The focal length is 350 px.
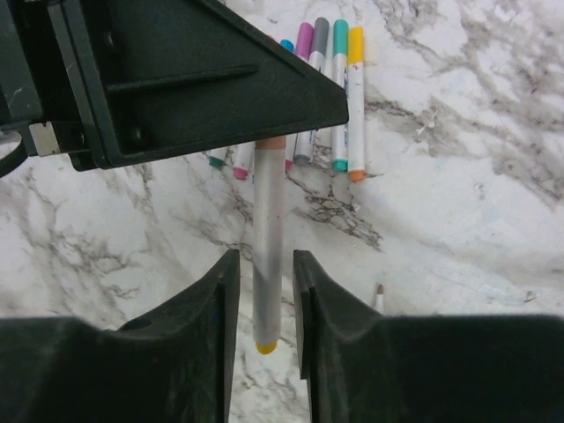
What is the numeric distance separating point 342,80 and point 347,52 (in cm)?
2.5

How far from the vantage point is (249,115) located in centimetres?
12.1

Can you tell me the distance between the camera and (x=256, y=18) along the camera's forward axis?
0.997 feet

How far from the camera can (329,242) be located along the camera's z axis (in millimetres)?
268

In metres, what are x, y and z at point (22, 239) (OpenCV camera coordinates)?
(-0.252, 0.025, 0.331)

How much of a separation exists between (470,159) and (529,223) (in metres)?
0.06

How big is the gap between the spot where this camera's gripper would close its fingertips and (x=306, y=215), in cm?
12.9

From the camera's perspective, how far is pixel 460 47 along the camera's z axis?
0.26m

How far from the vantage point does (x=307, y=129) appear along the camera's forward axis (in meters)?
0.12

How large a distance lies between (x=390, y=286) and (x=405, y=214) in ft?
0.18

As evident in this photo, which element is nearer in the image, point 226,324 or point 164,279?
point 226,324

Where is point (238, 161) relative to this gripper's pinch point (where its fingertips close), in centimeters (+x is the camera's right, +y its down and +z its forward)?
(-3.0, -6.0, 13.1)

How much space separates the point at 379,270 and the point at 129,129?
20.2 centimetres

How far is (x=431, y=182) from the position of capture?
257 millimetres

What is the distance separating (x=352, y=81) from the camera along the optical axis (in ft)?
0.87

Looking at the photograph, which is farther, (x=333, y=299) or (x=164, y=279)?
(x=164, y=279)

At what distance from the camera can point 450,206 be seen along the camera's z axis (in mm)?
252

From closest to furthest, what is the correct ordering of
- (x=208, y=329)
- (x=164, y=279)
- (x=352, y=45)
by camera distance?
1. (x=208, y=329)
2. (x=352, y=45)
3. (x=164, y=279)

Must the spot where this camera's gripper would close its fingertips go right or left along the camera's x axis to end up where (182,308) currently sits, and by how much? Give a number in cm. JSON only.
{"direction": "left", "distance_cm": 1.8}

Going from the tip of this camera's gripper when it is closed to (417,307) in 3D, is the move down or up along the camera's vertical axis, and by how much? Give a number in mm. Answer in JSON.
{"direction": "down", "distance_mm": 50}

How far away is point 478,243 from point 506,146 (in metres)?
0.07

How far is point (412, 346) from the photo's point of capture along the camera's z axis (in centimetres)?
3.3

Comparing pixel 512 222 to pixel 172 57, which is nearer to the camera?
pixel 172 57

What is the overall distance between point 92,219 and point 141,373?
0.31 metres

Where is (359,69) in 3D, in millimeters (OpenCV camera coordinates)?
(58, -111, 266)

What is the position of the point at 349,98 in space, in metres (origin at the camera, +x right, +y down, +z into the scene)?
(0.051, -0.088, 0.267)

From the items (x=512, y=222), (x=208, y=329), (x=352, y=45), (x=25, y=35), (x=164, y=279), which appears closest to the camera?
(x=208, y=329)
